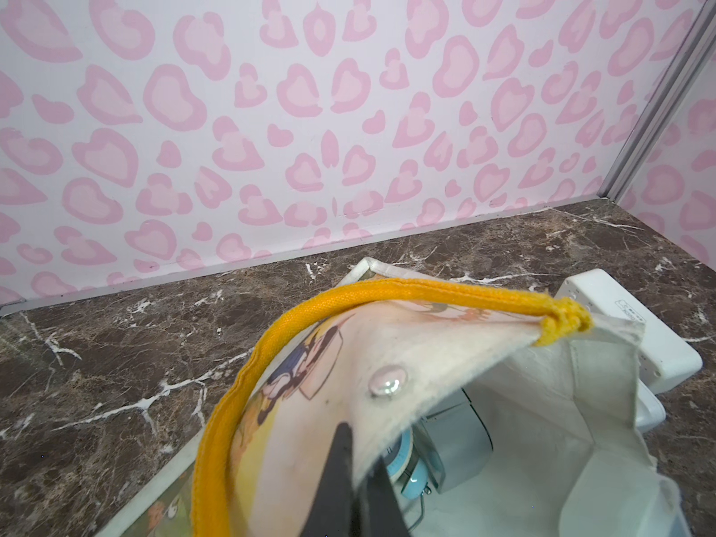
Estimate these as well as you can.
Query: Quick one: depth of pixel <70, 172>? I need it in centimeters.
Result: Around 40.1 centimeters.
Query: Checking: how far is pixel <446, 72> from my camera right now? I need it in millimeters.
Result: Around 440 millimeters.
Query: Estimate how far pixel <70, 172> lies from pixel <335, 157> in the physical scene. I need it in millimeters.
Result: Around 365 millimeters.
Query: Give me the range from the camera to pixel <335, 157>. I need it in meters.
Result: Around 0.479 meters.
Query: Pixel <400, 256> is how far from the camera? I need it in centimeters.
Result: Around 52.6 centimeters.
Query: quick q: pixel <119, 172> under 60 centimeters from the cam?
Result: Yes.
